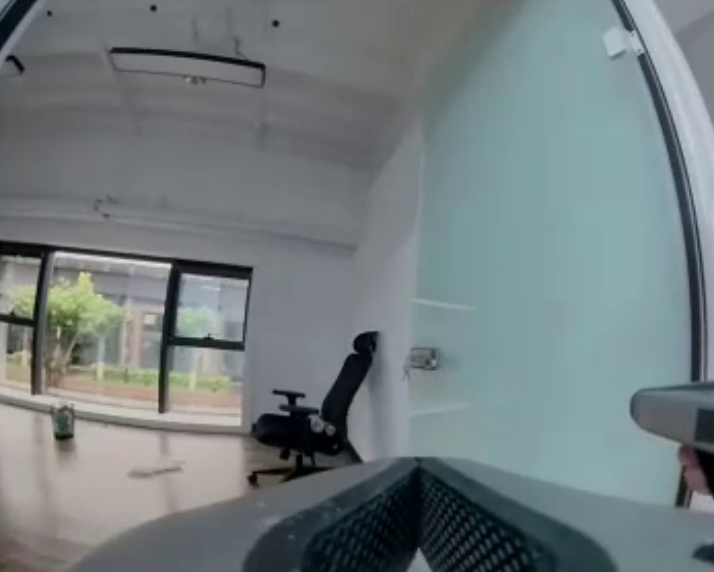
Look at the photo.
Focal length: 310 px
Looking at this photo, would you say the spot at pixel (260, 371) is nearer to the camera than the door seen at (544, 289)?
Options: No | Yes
No
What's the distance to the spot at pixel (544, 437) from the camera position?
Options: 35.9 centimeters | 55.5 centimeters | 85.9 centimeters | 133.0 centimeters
55.5 centimeters
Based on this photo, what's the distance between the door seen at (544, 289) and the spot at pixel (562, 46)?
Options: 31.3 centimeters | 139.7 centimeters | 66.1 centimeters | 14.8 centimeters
66.1 centimeters
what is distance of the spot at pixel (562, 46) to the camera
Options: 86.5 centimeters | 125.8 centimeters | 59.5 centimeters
59.5 centimeters
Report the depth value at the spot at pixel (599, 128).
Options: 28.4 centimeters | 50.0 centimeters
50.0 centimeters
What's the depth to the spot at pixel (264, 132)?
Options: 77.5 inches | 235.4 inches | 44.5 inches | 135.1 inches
135.1 inches
